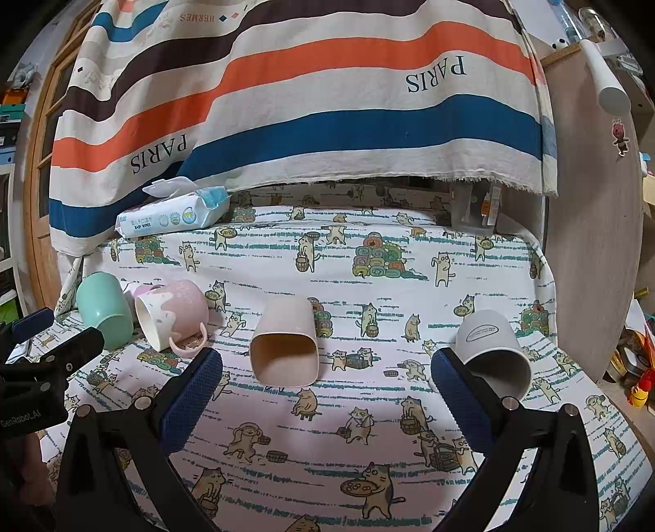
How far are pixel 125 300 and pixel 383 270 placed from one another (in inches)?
15.41

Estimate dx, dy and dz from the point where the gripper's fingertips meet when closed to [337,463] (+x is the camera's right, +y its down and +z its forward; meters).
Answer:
(0.007, 0.110, 0.027)

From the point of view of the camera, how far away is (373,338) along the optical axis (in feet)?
1.140

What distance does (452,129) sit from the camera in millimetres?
262

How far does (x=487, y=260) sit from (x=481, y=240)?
0.034m

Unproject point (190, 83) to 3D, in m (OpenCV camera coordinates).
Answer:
(-0.255, -0.358, 0.311)

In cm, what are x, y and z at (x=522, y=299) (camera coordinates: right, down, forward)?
(33.6, 4.0, 33.5)

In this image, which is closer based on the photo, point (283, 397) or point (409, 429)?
point (409, 429)

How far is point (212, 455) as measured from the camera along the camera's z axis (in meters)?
0.152

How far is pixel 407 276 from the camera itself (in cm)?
34.8

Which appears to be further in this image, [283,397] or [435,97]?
[435,97]

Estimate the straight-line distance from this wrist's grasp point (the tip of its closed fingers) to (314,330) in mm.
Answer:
138

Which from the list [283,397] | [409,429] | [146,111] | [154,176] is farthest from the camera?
[154,176]

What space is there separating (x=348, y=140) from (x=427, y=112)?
133 mm

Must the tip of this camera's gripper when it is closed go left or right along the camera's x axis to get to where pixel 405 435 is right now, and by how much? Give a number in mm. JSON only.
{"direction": "right", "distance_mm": 67}

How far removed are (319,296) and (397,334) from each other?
127 mm

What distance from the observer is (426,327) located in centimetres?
35.0

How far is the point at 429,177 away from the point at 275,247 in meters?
0.254

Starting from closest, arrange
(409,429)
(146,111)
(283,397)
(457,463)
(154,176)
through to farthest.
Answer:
(457,463), (409,429), (283,397), (146,111), (154,176)

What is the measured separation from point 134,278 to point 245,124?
35.5 cm

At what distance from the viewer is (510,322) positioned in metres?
0.336

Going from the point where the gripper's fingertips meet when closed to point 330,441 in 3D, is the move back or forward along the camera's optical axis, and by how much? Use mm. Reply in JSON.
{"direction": "forward", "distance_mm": 50}

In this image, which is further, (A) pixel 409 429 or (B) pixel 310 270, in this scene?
(B) pixel 310 270

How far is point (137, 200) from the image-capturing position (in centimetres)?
36.9

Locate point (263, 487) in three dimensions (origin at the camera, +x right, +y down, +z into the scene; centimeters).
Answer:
(-4.7, 15.4, 13.1)

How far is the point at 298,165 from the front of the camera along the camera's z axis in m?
0.370

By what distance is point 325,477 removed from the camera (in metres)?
0.143
